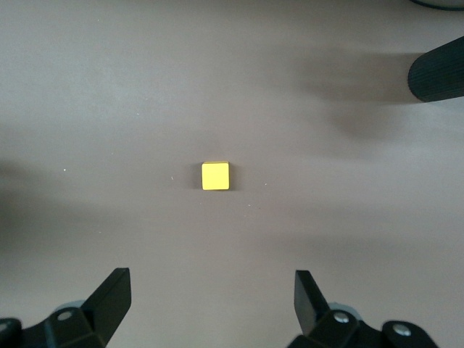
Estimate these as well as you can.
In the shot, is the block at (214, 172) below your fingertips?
Nope.

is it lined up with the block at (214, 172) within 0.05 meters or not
Yep.

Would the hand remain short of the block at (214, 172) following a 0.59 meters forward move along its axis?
Nope.

